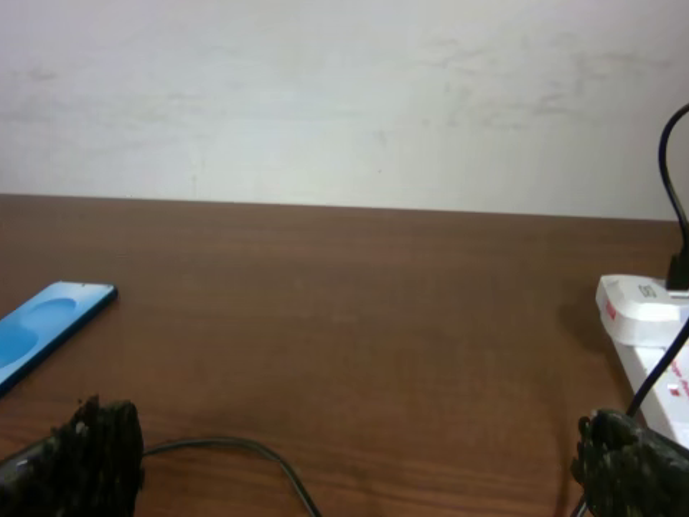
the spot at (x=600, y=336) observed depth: 15 in
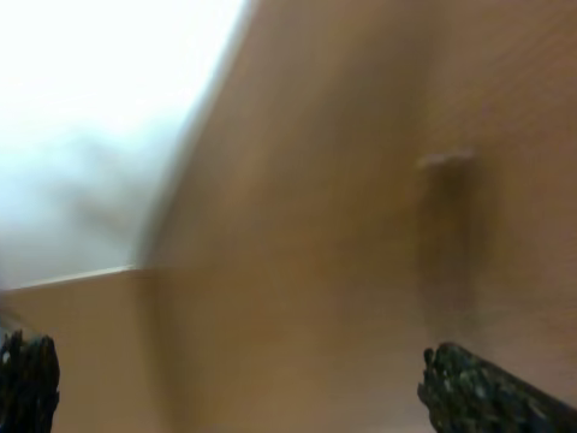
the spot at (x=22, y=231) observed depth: 24 in
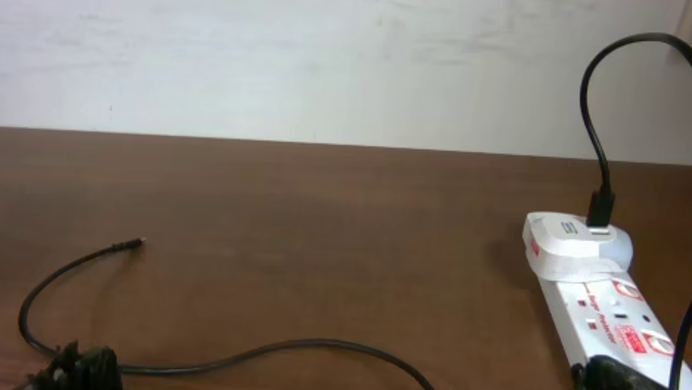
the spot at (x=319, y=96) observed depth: 24 in
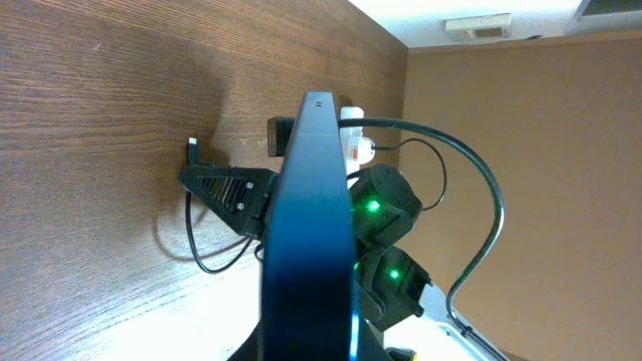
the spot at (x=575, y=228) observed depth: 31 in
